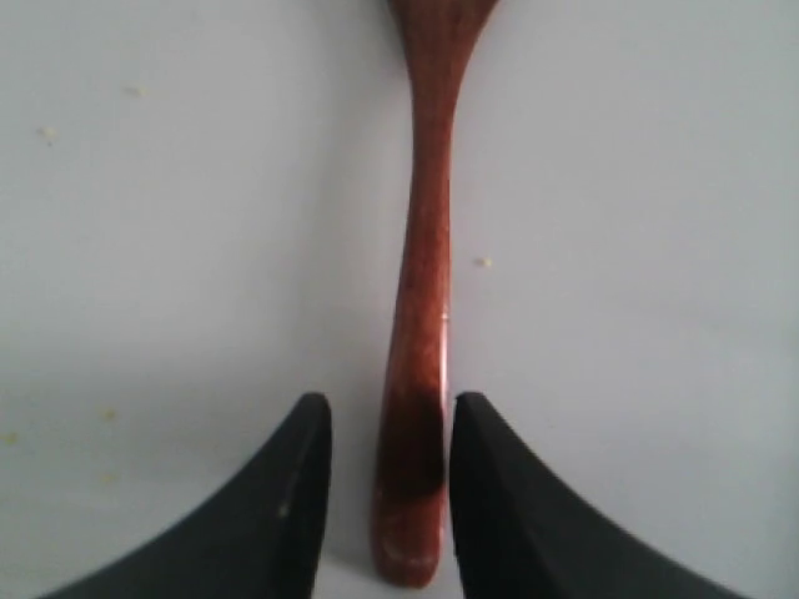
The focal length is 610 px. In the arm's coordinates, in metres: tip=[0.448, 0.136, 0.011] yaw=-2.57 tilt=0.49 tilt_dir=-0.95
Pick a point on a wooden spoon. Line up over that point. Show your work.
Wooden spoon: pixel (440, 30)
Where the gripper would land: (394, 434)
Offset right in the picture: about 0.008 m
Offset up in the picture: about 0.091 m
Picture right, in the arm's axes = (cos(yaw), sin(yaw)) = (cos(-2.57), sin(-2.57)) = (-0.841, -0.541)
Picture up, in the arm's axes = (-sin(yaw), cos(yaw)) = (0.541, -0.841)
Move = offset right * picture right + offset up * picture up = 0.008 * (-0.841, -0.541) + 0.091 * (0.541, -0.841) = (0.043, -0.081) m
Goal = tip + move = (0.448, 0.136) + (0.043, -0.081) = (0.491, 0.055) m
Length of the move = sqrt(0.043^2 + (-0.081)^2) = 0.092 m
Already lined up (within 0.02 m)? 0.092 >= 0.02, so no
